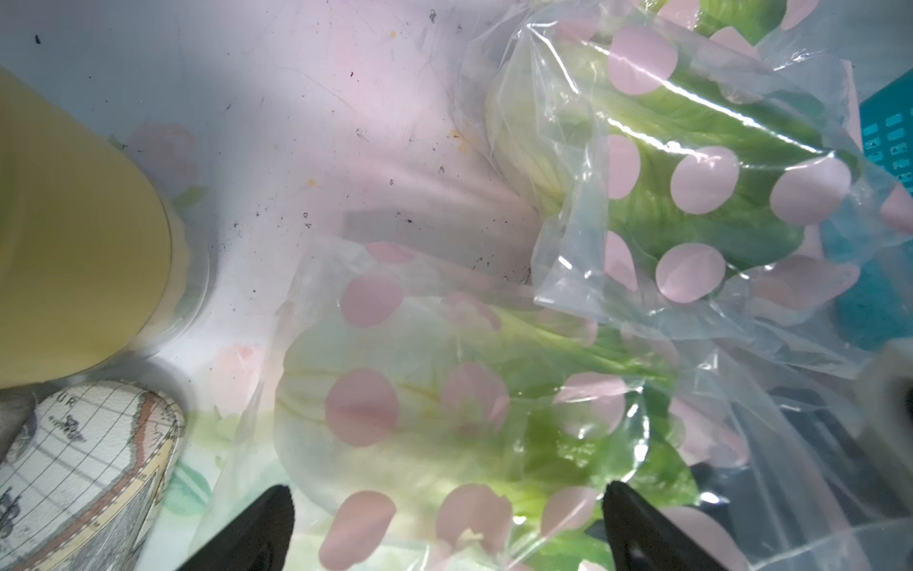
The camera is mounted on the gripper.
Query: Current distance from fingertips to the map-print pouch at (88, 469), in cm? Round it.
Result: 18 cm.
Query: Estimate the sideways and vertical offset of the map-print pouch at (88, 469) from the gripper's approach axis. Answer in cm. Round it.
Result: 17 cm left / 4 cm down.
